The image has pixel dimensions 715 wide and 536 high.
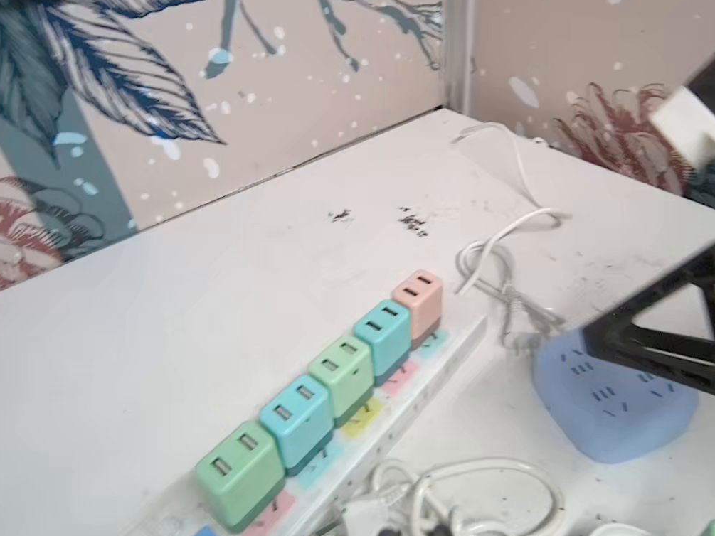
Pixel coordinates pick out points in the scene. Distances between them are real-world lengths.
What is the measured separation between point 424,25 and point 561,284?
519 mm

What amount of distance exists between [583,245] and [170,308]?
0.441 metres

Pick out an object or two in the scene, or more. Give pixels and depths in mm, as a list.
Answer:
- power strip (440, 367): 368 mm

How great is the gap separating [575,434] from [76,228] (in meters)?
0.579

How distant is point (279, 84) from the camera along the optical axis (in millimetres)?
692

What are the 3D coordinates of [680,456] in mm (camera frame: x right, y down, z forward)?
(232, 127, 319)

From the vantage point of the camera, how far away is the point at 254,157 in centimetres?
71.1

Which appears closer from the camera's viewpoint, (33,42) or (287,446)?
(287,446)

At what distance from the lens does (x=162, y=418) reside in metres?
0.397

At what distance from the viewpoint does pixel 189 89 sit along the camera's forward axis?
626 millimetres

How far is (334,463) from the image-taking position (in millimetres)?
314

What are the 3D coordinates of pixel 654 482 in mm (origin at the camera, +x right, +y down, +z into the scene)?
(205, 138, 307)

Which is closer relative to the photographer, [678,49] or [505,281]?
[505,281]

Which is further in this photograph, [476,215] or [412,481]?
[476,215]

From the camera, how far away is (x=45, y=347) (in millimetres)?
472

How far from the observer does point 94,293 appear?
0.527 m

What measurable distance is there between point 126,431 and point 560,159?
606mm

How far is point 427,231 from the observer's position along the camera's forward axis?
1.835 feet
